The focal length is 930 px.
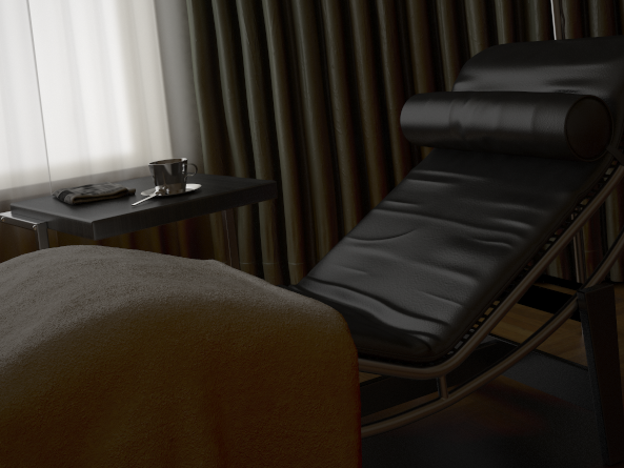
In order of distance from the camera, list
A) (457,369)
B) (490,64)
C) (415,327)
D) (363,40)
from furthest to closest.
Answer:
(363,40) → (490,64) → (457,369) → (415,327)

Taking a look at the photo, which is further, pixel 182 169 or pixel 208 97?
pixel 208 97

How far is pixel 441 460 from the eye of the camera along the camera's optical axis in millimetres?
1949

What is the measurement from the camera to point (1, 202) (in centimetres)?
306

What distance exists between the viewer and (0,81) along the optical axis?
2.95 m

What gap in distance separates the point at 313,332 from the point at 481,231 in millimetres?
512

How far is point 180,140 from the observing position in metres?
3.28

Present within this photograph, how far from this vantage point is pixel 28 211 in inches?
92.7

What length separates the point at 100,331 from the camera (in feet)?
4.42

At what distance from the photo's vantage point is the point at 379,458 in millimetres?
1988

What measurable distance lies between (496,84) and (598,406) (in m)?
0.74

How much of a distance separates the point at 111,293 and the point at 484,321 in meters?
0.67

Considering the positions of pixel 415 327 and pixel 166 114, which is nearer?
pixel 415 327

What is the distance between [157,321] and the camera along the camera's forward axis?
4.52ft

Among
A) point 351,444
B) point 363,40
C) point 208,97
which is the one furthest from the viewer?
point 208,97

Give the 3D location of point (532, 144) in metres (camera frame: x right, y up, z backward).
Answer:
(0.44, 0.18, -1.84)

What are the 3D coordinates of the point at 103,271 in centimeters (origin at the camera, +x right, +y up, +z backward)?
(-35, -6, -159)

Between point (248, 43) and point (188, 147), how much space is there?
467 millimetres

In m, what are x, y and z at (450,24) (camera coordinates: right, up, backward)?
(0.45, 0.68, -2.96)

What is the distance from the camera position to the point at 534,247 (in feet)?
5.70

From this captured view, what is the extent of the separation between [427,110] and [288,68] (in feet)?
3.50

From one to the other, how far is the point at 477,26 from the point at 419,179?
3.15ft

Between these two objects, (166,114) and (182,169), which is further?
(166,114)
